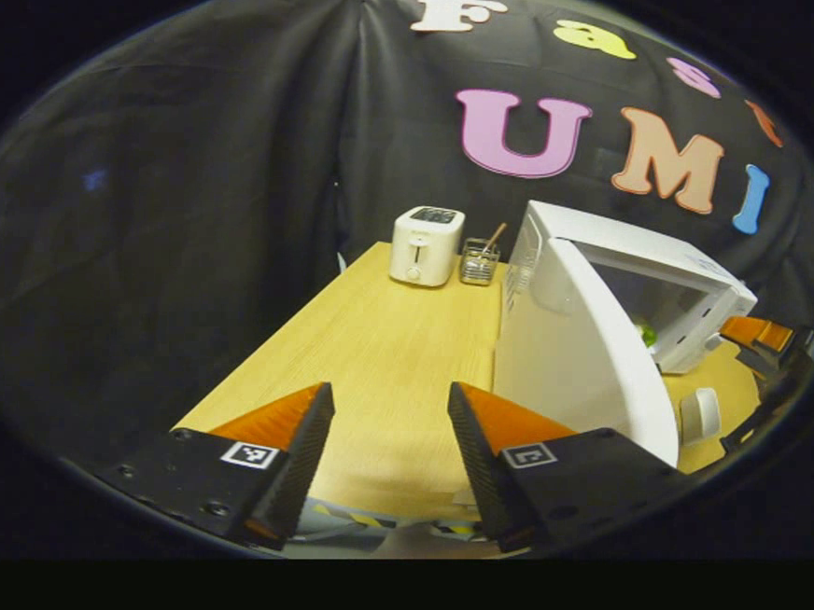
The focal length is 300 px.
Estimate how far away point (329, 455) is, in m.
0.276
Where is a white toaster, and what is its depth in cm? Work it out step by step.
Location: (427, 244)
Edge pixels: (392, 239), (456, 252)
Size in the image = sqrt((456 - 392)^2 + (252 - 239)^2) = 65 px
Actual size: about 13.0 cm
Depth = focal length * actual size / size in the image = 300 * 13.0 / 65 = 60.0 cm
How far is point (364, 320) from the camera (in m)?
0.518
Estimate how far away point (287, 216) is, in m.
0.663
